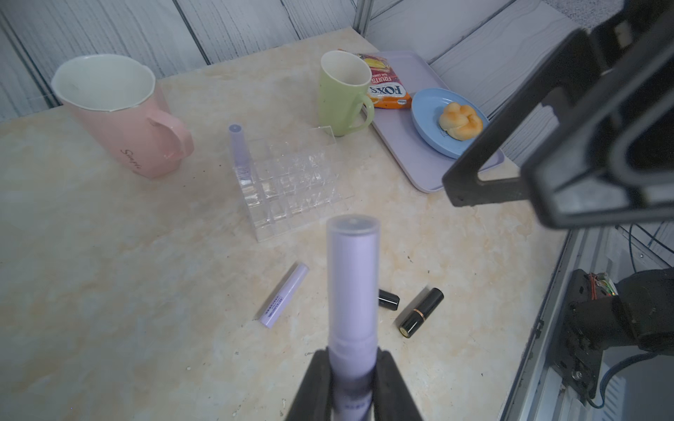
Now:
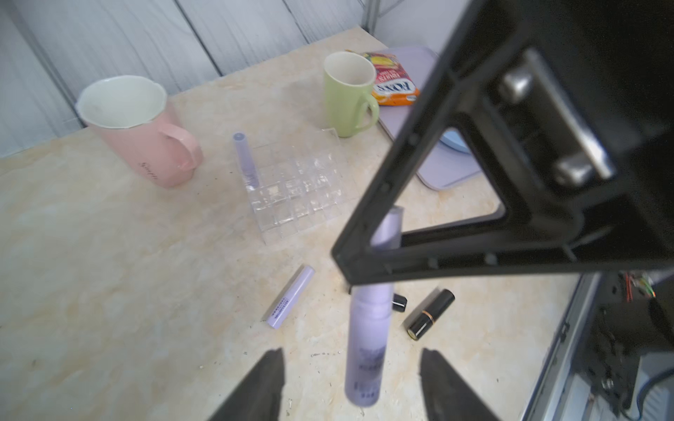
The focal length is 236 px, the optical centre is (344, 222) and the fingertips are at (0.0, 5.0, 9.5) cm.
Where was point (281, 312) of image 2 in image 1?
[275, 311]
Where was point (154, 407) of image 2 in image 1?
[136, 411]
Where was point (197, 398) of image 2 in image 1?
[185, 401]
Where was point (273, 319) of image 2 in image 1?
[266, 317]
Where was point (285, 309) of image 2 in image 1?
[279, 307]
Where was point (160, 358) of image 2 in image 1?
[142, 360]
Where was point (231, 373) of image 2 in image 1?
[222, 374]
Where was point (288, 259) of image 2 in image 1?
[281, 256]
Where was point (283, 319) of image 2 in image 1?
[276, 317]
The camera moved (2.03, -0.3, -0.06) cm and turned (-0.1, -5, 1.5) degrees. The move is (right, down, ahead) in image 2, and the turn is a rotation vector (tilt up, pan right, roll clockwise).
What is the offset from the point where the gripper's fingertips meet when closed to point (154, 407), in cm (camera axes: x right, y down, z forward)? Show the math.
Match in image 1: (136, 411)
Lens distortion: small
With the camera's turn undone = (136, 411) rotated by (0.1, 5, -1.5) degrees = (175, 402)
Disparity in x = 175 - 154 = 21 px
Pixels from centre = 175 - 344 = -169 px
Depth = (focal length * move right - pixels from centre * move ahead) / disparity = (236 * 2.03 - (-169) * (-0.06)) / 21 = (479.08 - 10.14) / 21 = 468.94 / 21 = 22.3 cm
Right of the camera: about -18.1 cm
Down from the camera: about 16.3 cm
Offset = (right, down, depth) - fingertips = (-18.1, 16.3, 22.3) - (0.0, 5.0, 9.5) = (-18.1, 11.3, 12.8) cm
Would closing now pinch that exact spot? no
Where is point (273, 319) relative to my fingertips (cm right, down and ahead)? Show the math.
Match in image 1: (266, 317)
Lens distortion: small
With the camera's turn undone = (266, 317) rotated by (0.1, 5, -1.5) degrees = (291, 316)
Disparity in x = 291 - 273 = 18 px
Pixels from centre = 291 - 344 = -53 px
Depth = (focal length * move right - pixels from centre * move ahead) / disparity = (236 * 2.03 - (-53) * (-0.06)) / 18 = (479.08 - 3.18) / 18 = 475.9 / 18 = 26.4 cm
Right of the camera: about -8.0 cm
Down from the camera: about 10.1 cm
Offset = (right, down, depth) - fingertips = (-8.0, 10.1, 26.4) - (0.0, 5.0, 9.5) = (-8.0, 5.1, 16.9) cm
Would closing now pinch that exact spot? no
